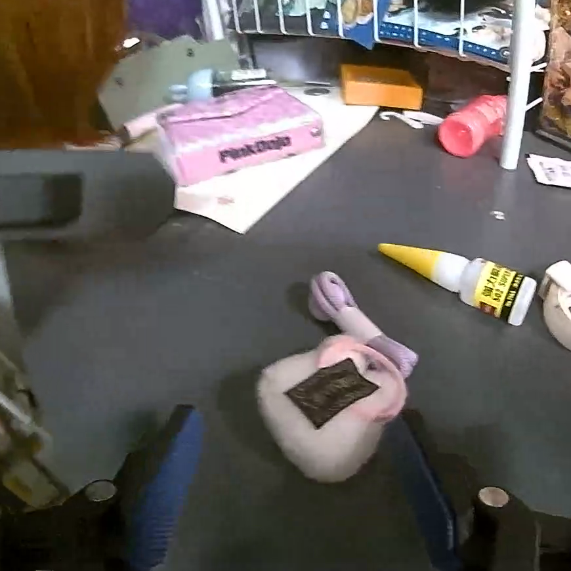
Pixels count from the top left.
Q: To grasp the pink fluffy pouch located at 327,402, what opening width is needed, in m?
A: 0.047 meters
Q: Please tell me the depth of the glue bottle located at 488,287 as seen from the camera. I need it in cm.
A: It's about 15.5 centimeters away.
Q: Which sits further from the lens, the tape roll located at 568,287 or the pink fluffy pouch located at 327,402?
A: That would be the tape roll.
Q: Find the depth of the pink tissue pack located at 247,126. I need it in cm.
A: That's 25.2 centimeters.
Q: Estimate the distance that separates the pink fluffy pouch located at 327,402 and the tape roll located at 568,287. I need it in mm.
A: Just about 120 millimeters.
